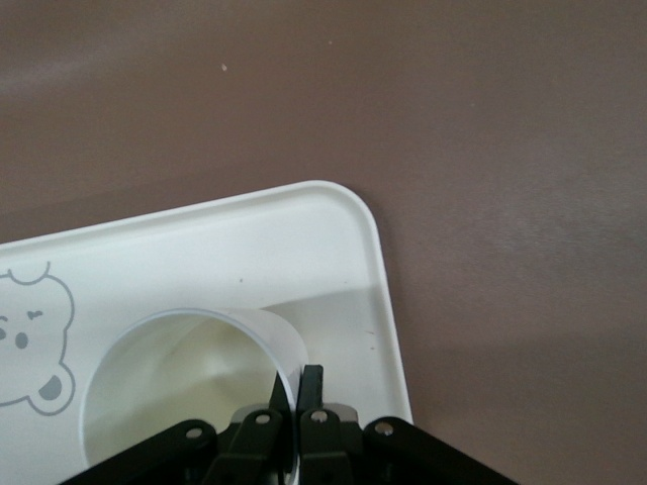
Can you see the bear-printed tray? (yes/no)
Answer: Yes
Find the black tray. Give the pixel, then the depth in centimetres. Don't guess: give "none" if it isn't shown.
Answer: none
